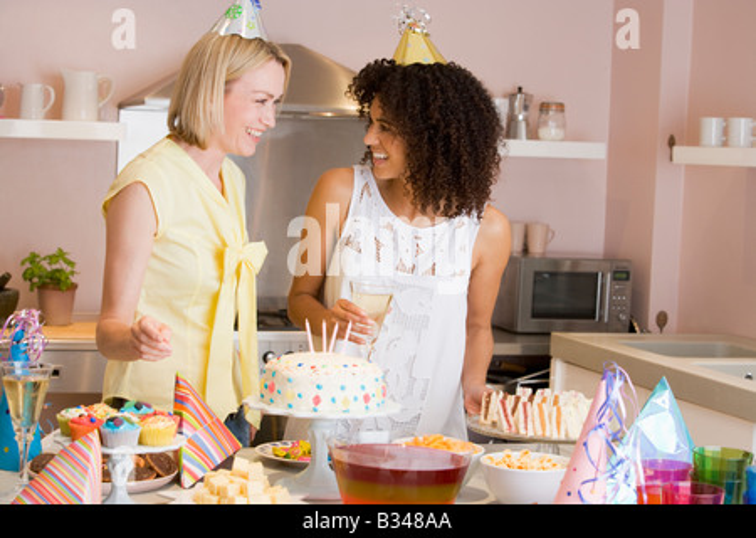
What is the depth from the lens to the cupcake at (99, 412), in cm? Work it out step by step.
Opposite edges: (86, 408), (117, 412)
Actual size across the view ≈ 5.0 cm
Size in pixels = √((117 − 86)² + (412 − 408)²) = 31 px
Focal length ≈ 1040 px
Distance = focal length × actual size / size in pixels = 1040 × 5.0 / 31 = 167.7 cm
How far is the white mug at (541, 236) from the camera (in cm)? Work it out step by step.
Opposite edges: (539, 222), (539, 256)
Actual size across the view ≈ 12.9 cm
Size in pixels = 256 − 222 = 34 px
Distance = focal length × actual size / size in pixels = 1040 × 12.9 / 34 = 394.6 cm
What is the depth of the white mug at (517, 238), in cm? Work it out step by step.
Opposite edges: (518, 221), (519, 255)
Actual size across the view ≈ 13.0 cm
Size in pixels = √((519 − 518)² + (255 − 221)²) = 34 px
Distance = focal length × actual size / size in pixels = 1040 × 13.0 / 34 = 397.6 cm
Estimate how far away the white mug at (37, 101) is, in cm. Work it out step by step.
Opposite edges: (37, 83), (37, 120)
Actual size across the view ≈ 12.5 cm
Size in pixels = 120 − 83 = 37 px
Distance = focal length × actual size / size in pixels = 1040 × 12.5 / 37 = 351.4 cm
